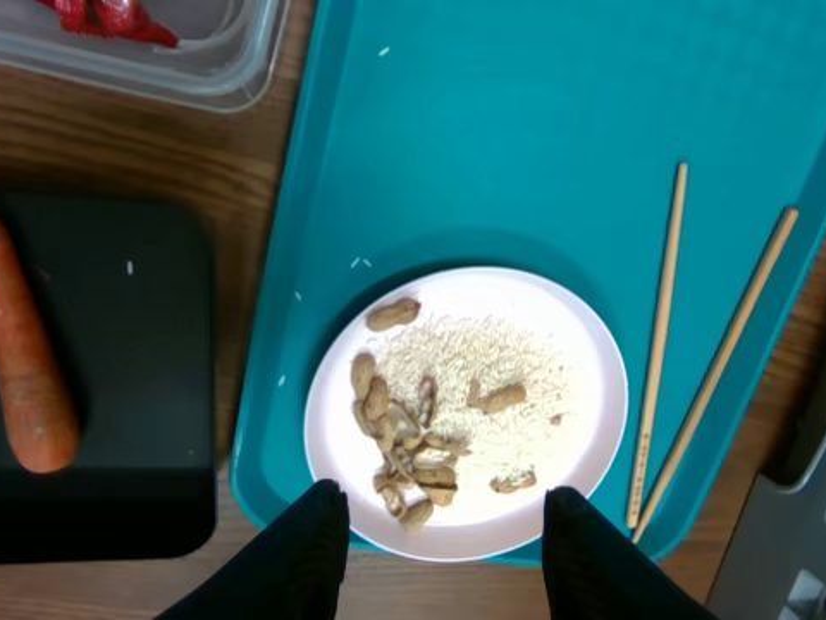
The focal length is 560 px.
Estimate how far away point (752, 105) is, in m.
0.308
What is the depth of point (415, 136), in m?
0.281
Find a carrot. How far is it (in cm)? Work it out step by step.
Pixel: (38, 407)
Endpoints: (2, 225), (51, 471)
Size in the image = √((51 − 2)² + (471 − 225)²) = 251 px
True size ≈ 11.9 cm
Depth = focal length × true size ÷ size in the image = 560 × 11.9 ÷ 251 = 26.5 cm
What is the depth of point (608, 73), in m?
0.288
